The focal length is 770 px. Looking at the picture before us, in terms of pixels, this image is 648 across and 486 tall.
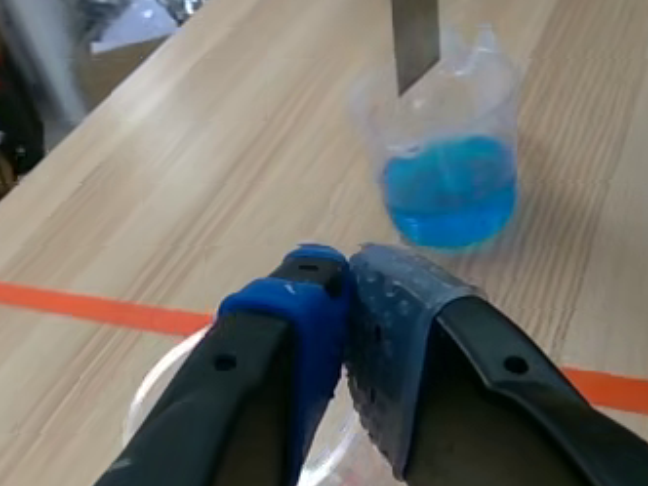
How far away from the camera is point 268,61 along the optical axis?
0.718 metres

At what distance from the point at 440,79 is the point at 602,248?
0.436 ft

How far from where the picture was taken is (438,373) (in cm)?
10.2

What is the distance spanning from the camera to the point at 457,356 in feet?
0.314

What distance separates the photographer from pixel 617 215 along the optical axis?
17.41 inches

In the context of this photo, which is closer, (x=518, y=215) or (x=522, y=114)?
(x=518, y=215)

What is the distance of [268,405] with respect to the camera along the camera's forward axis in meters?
0.092

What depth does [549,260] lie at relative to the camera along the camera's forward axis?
426mm

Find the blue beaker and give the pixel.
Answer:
(444, 161)

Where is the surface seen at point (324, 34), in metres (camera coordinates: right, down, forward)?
(0.000, -0.196, 0.737)

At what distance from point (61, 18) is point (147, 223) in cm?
214.9

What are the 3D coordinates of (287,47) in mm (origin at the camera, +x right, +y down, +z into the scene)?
(-35, -183, 734)

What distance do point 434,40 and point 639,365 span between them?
21.0 centimetres

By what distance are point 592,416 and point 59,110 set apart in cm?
265.1

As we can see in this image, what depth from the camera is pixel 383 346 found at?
0.374 feet

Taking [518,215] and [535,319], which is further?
[518,215]

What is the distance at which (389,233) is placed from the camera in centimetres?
47.7

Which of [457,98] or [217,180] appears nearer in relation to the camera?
[457,98]
